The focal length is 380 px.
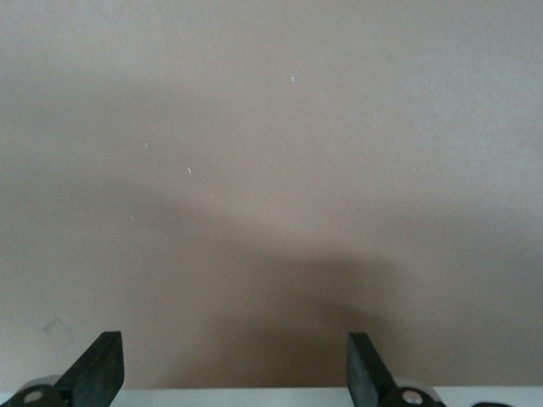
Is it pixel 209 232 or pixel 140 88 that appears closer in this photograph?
pixel 140 88

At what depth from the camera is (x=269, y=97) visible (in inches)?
10.20

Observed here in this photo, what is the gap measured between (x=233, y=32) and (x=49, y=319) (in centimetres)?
27.1

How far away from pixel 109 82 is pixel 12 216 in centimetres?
13.4

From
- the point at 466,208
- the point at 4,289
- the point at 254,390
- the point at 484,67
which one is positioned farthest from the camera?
the point at 4,289

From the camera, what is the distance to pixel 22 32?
0.255 m

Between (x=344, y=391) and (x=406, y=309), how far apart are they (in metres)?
0.128

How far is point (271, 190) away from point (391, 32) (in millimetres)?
128

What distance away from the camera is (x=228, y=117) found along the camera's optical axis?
0.263 meters

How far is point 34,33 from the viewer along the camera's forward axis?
254 mm

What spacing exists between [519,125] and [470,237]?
0.082 metres

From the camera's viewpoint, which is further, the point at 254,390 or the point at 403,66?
the point at 403,66

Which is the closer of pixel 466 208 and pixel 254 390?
pixel 254 390

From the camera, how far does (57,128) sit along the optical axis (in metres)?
0.270

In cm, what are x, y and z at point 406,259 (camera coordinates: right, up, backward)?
(10.0, -4.1, -28.3)

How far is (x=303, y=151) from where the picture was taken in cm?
26.7

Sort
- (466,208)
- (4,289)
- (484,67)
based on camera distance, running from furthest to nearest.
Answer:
(4,289) → (466,208) → (484,67)

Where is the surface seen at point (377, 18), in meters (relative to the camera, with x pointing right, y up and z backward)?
(0.067, 0.117, -0.244)

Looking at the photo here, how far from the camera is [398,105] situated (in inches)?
10.12

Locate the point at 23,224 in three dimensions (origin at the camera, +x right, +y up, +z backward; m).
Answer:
(-0.195, -0.017, -0.290)

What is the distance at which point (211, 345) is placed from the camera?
309 mm

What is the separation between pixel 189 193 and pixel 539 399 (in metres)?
0.230

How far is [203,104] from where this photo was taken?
0.262 m
